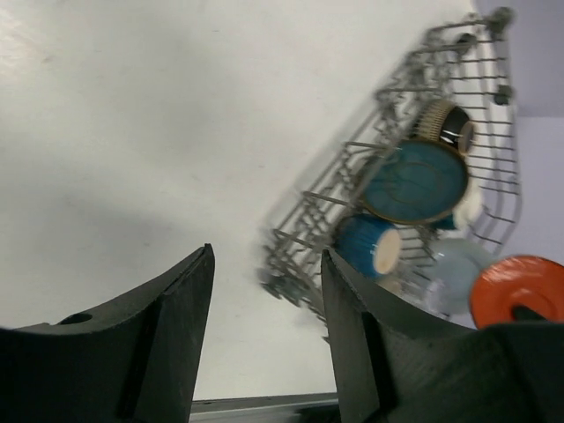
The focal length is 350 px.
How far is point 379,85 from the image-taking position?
1.535ft

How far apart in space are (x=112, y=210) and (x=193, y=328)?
214mm

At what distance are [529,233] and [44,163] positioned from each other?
0.87 metres

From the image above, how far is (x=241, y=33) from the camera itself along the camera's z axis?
325 mm

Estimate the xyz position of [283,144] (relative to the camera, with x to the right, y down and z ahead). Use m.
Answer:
(0.003, -0.079, 0.391)

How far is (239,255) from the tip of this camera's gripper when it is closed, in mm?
247

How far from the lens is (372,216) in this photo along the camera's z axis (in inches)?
18.27

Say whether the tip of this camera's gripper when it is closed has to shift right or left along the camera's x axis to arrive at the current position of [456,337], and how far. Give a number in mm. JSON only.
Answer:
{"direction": "right", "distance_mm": 27}

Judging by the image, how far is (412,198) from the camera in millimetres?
442

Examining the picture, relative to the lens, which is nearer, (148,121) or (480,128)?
(148,121)

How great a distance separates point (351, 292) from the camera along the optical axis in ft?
0.31

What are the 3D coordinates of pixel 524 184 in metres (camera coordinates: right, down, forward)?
(0.553, -0.066, 0.773)

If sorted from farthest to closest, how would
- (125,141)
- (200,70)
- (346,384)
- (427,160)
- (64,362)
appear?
(427,160)
(200,70)
(125,141)
(346,384)
(64,362)

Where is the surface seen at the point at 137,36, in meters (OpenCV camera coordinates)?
(-0.114, -0.141, 0.272)

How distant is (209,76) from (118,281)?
0.20 m

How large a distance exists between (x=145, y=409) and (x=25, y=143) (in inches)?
9.63

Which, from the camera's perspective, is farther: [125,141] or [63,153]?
[125,141]

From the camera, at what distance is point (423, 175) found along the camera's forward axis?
1.488ft

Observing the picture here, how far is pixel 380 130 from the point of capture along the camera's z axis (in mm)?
489

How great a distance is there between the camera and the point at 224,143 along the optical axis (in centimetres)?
34.4

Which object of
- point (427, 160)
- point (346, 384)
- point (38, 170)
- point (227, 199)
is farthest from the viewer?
point (427, 160)

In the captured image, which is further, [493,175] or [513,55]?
[493,175]

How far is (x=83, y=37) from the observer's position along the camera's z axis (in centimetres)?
25.0

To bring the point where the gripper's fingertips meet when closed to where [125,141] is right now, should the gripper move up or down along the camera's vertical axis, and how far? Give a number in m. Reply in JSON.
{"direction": "up", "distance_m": 0.078}

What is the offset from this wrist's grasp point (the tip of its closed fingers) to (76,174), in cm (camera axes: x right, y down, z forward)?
(-15.5, -4.9, 12.0)

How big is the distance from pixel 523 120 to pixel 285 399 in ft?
2.70

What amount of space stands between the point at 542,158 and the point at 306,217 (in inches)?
25.87
